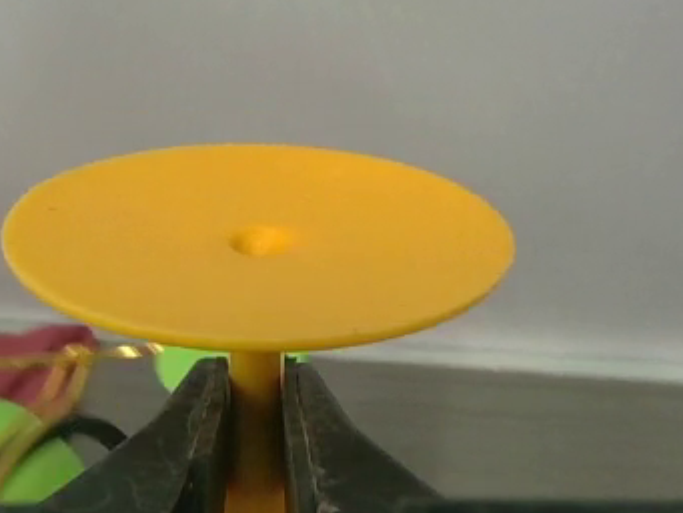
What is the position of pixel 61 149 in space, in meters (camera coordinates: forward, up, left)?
(0.605, 0.085, 0.221)

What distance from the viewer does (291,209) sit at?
125mm

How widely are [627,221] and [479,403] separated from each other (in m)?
0.179

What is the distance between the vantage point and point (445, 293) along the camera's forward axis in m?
0.105

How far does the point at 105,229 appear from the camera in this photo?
4.50 inches

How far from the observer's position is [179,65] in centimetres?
52.4

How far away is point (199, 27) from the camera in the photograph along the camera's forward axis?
499mm

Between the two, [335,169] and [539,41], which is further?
[539,41]

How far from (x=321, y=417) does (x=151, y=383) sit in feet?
2.030

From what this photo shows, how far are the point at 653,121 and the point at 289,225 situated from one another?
0.418 m

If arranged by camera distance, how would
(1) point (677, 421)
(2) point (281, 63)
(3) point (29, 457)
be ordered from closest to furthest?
(3) point (29, 457) < (2) point (281, 63) < (1) point (677, 421)

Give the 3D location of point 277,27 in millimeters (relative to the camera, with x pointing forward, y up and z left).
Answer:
(487, 141, 40)

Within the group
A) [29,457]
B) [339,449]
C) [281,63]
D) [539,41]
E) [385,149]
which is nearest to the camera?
[339,449]

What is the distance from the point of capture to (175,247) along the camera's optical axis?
11.2 centimetres

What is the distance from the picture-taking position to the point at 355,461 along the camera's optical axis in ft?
0.306

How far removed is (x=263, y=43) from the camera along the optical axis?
1.634ft

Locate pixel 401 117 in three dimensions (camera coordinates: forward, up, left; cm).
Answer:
(51.9, 9.0, -3.8)

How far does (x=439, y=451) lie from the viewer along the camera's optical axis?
0.600 metres

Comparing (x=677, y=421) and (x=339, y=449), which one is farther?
(x=677, y=421)

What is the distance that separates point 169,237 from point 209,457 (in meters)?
0.034

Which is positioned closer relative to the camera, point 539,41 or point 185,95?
point 539,41

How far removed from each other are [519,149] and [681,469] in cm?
25.0

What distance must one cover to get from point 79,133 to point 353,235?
20.50 inches
